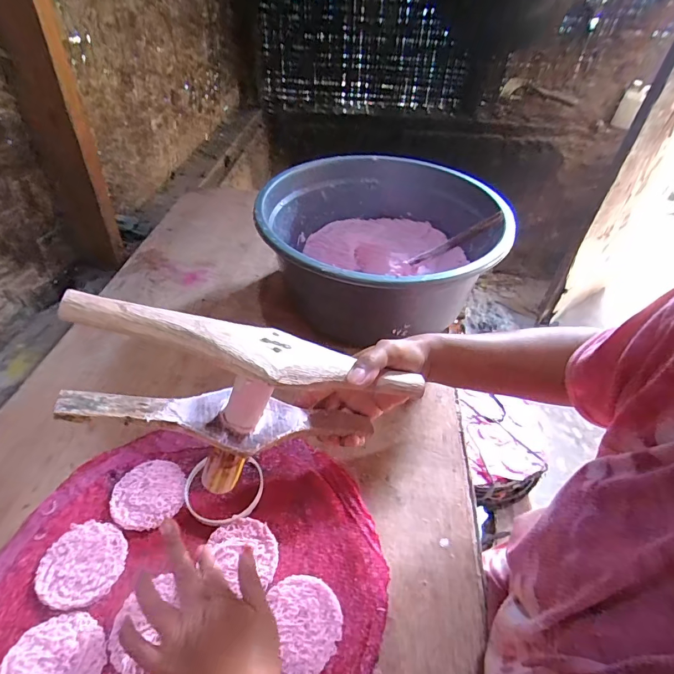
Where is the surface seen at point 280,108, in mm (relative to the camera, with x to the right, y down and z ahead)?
(-274, -1114, 1968)

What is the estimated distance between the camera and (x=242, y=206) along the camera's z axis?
102.3 cm

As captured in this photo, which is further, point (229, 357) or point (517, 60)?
point (517, 60)

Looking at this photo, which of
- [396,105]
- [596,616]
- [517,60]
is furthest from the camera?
[396,105]

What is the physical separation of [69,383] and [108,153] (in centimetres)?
67.3

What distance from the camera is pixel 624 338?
1.103 feet

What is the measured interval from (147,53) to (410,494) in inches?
49.85

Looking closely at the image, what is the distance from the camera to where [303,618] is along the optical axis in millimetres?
384

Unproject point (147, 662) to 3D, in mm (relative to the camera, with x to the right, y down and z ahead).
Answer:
(-145, 250, 310)

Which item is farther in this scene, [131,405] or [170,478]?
[170,478]

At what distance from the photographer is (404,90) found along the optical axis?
6.251 ft

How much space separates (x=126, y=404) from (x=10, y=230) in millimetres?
662

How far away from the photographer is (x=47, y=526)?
17.15 inches

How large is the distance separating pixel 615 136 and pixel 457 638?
226.3 centimetres

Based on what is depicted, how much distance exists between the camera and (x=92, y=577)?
40.1 cm

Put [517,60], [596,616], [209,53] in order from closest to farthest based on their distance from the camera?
1. [596,616]
2. [209,53]
3. [517,60]

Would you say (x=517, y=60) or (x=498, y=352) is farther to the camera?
(x=517, y=60)

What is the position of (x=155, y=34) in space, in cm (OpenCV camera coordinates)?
(-48.8, -81.4, 108.6)

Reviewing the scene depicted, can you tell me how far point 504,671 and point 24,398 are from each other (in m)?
0.654

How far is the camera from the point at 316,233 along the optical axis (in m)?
0.836

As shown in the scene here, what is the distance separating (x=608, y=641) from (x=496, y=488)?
0.875 m

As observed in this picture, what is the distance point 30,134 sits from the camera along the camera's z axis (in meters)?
0.740

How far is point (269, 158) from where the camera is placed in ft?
6.565
